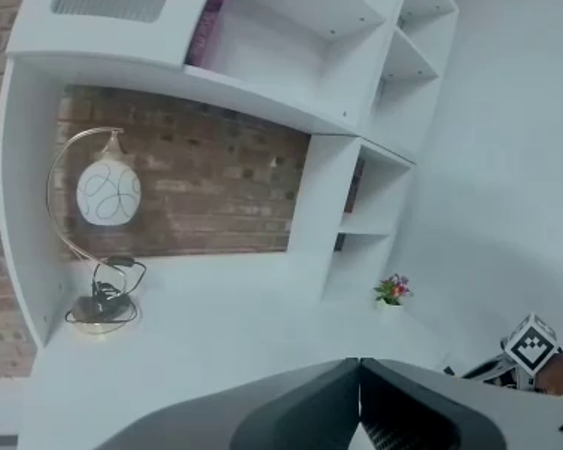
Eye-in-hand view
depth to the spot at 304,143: 83.6 centimeters.
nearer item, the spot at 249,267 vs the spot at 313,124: The spot at 313,124.
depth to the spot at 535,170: 42.0 centimeters.
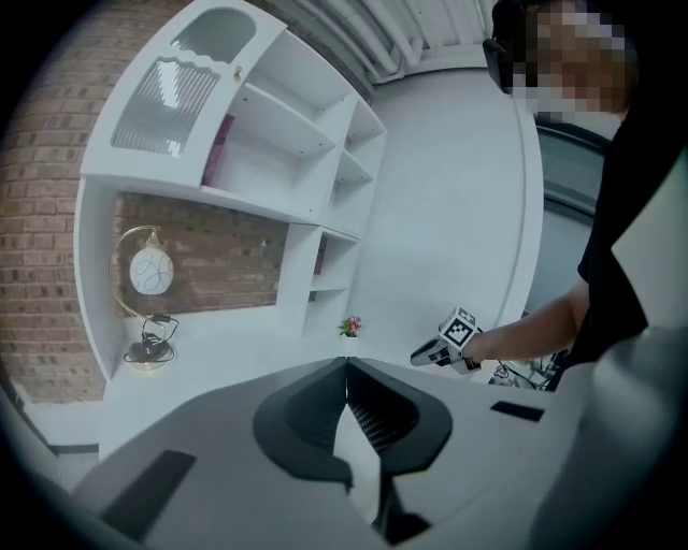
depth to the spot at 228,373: 40.8 centimeters.
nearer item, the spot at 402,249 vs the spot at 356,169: The spot at 356,169.
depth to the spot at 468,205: 67.2 centimeters.
